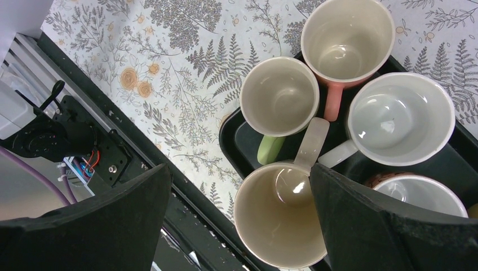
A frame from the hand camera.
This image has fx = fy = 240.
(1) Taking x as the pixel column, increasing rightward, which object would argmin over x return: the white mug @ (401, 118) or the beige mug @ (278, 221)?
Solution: The beige mug.
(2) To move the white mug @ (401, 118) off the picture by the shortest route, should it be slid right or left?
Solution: Right.
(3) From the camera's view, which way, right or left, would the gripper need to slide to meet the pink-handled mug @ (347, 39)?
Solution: Right.
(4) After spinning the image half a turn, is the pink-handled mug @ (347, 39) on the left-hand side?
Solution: Yes.
